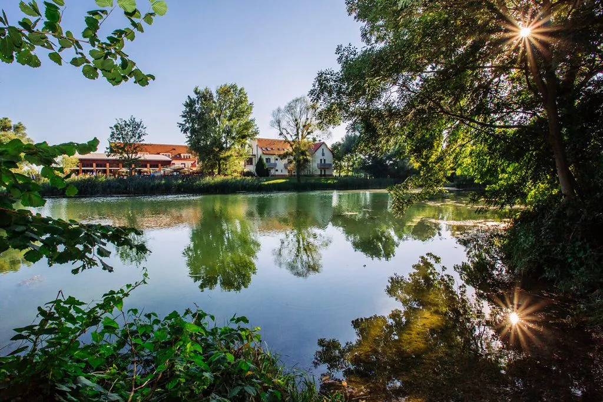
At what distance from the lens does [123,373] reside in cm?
213

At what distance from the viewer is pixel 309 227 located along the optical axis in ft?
42.4

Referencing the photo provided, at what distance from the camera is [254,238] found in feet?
35.3

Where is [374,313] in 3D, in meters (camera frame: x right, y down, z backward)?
(1.15, 1.77, -4.92)

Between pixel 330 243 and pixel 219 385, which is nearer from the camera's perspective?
pixel 219 385

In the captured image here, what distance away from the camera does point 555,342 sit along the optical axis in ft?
12.4

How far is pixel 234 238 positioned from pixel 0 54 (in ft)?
31.7

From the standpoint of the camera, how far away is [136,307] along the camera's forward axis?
198 inches

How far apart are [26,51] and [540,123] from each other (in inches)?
293

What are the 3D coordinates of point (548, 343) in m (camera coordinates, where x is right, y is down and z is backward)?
(2.97, 1.71, -3.77)

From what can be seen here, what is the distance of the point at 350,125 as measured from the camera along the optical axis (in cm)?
765

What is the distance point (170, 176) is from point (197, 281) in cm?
2941

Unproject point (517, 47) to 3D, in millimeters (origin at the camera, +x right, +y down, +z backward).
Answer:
(3972, -2810, -5750)

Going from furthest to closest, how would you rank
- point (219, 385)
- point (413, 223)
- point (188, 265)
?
point (413, 223), point (188, 265), point (219, 385)

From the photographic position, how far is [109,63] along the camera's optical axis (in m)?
1.18

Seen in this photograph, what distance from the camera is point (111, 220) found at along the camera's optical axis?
45.5 feet

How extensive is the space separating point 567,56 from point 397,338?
182 inches

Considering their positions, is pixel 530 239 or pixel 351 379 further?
pixel 530 239

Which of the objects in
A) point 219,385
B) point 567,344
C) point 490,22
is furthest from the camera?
point 490,22

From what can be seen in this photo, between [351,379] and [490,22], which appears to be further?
[490,22]

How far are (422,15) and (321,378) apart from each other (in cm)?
568

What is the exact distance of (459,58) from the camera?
18.2ft

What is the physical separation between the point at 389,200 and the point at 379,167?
897 inches
